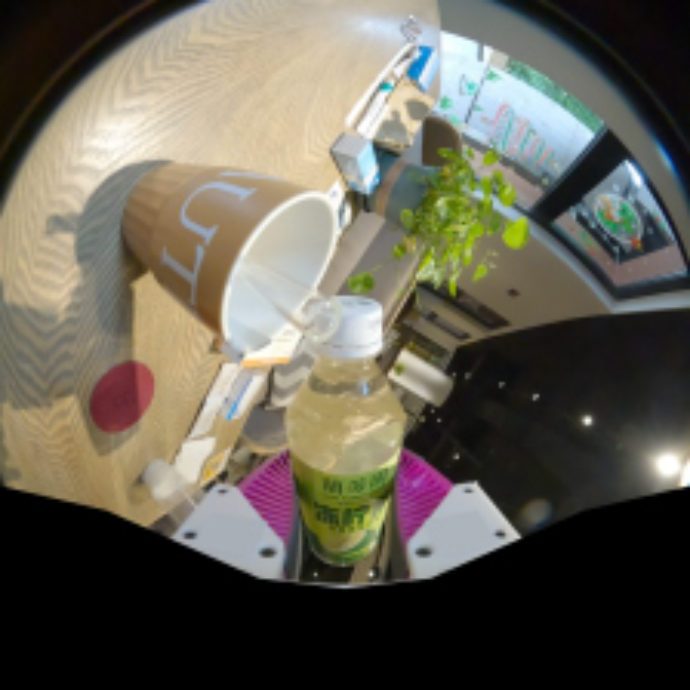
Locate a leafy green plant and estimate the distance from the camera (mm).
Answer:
(463, 211), 369 mm

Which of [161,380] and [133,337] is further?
[161,380]

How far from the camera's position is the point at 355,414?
0.318ft

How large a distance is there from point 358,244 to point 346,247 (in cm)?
13.2

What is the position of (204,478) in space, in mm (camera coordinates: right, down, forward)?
(-334, 319, 508)

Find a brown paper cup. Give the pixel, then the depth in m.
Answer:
(223, 241), 0.087 m

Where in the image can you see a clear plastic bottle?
(349, 432)

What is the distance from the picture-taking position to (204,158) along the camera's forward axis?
14.8 centimetres

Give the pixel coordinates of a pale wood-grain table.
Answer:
(78, 309)

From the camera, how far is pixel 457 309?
14.497 feet

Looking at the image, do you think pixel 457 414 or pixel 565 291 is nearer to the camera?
pixel 565 291

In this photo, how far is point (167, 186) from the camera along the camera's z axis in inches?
4.03

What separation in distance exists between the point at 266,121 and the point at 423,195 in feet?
0.95

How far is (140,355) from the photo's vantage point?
199 millimetres

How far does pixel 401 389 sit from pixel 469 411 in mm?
1925

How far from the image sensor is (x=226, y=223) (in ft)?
0.29

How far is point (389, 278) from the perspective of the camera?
55.64 inches

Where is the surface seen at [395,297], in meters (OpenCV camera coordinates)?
(0.267, -0.252, 1.434)

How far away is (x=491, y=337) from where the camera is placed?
4.50 meters

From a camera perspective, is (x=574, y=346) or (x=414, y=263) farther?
(x=574, y=346)

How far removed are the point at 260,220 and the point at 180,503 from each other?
14.16 inches
